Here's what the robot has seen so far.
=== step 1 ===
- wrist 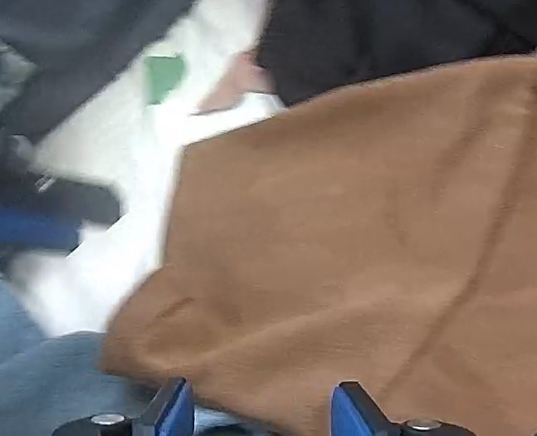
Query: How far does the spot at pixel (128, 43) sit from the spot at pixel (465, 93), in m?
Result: 0.272 metres
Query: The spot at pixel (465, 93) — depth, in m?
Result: 0.301 metres
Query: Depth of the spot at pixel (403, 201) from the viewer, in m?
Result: 0.299 metres
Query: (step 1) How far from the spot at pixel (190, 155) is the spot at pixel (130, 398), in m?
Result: 0.159 metres
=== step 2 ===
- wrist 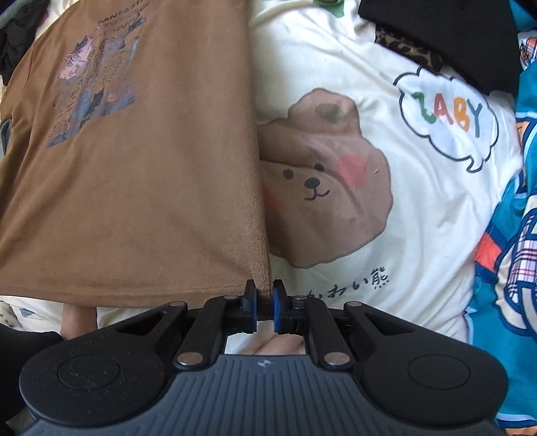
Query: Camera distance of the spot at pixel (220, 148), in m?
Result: 0.196 metres
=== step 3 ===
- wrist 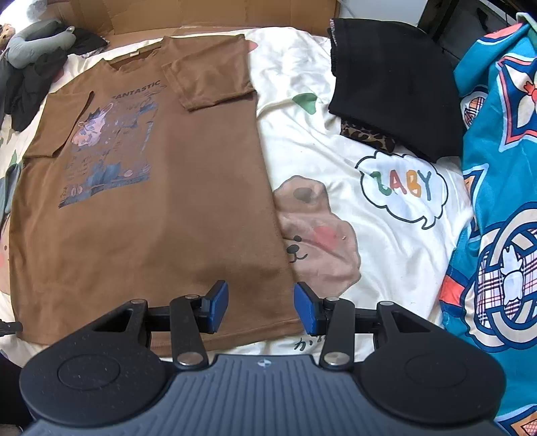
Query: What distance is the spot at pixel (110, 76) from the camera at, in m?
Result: 0.437 metres
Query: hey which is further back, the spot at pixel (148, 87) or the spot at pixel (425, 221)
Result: the spot at pixel (148, 87)
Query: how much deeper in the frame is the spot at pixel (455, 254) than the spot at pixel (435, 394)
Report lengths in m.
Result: 0.272 metres
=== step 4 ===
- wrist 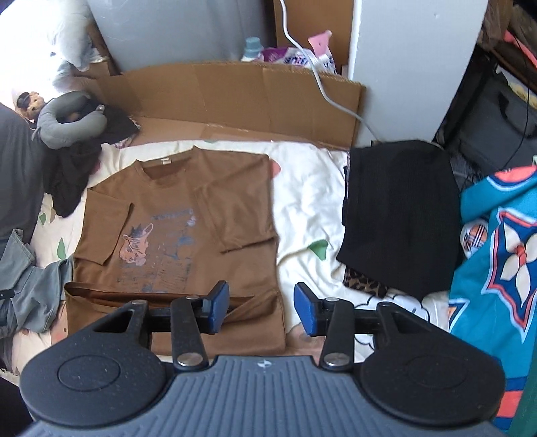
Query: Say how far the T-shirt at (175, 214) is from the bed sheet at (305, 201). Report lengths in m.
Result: 0.312 metres
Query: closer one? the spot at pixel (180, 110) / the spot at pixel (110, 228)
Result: the spot at pixel (110, 228)
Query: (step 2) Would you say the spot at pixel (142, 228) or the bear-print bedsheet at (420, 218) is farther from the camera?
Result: the bear-print bedsheet at (420, 218)
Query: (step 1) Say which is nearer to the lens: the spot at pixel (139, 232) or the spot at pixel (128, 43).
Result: the spot at pixel (139, 232)
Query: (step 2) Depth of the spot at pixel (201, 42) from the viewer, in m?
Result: 0.222 metres
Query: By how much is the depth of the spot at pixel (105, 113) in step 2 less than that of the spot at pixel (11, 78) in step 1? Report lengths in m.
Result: 0.171 metres
